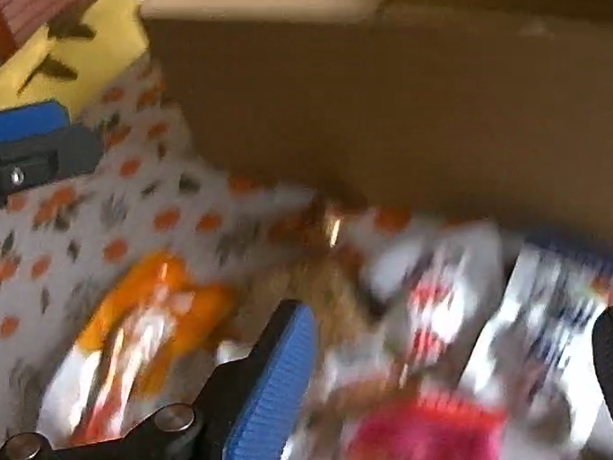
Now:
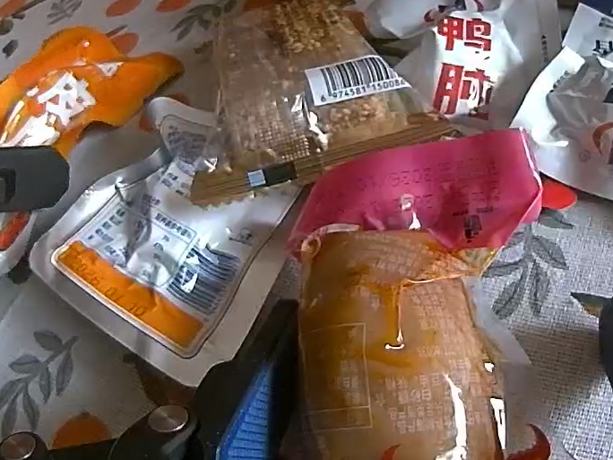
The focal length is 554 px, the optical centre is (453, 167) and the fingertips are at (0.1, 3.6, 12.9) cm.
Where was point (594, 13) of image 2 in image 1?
[532, 259]
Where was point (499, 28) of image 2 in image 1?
[457, 290]
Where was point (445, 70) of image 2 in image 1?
[418, 331]
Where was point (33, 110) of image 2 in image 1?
[131, 340]
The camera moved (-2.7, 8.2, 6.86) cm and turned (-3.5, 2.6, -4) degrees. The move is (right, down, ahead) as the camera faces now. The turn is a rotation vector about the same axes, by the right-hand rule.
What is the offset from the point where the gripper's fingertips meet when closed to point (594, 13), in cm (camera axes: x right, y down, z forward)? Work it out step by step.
Same point in image 1: (532, 259)
Lens distortion: small
Without the rotation = (532, 259) rotated by (3.5, -2.6, 4) degrees = (501, 228)
Disparity in y = 228 - 13 = 215 px
Pixels from centre = 228 - 167 = 61 px
Depth = (focal length * move down - pixels from centre * move ahead) / disparity = (554 * 8.2 - 61 * 6.86) / 215 = (4542.8 - 418.46) / 215 = 4124.34 / 215 = 19.2 cm
Right of the camera ~ 5.1 cm
Down from the camera ~ -5.6 cm
Offset = (right, down, depth) - fingertips = (5.1, -5.6, 19.2) - (0.1, 3.6, 12.9) = (5.0, -9.2, 6.3) cm
Would closing now pinch that exact spot? no
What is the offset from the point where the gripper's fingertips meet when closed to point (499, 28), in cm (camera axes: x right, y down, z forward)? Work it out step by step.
Same point in image 1: (457, 290)
Lens distortion: small
Without the rotation = (457, 290) rotated by (3.5, -2.6, 4) degrees = (425, 254)
Disparity in y = 254 - 28 = 226 px
Pixels from centre = 254 - 167 = 87 px
Depth = (focal length * move down - pixels from centre * move ahead) / disparity = (554 * 8.2 - 87 * 6.86) / 226 = (4542.8 - 596.82) / 226 = 3945.98 / 226 = 17.5 cm
Right of the camera = (x - centre x) * depth / focal length = (499 - 453) * 17.5 / 554 = 1.5 cm
Down from the camera = (y - centre y) * depth / focal length = (28 - 167) * 17.5 / 554 = -4.4 cm
Offset = (right, down, depth) - fingertips = (1.5, -4.4, 17.5) - (0.1, 3.6, 12.9) = (1.4, -8.0, 4.6) cm
Would closing now pinch that exact spot? no
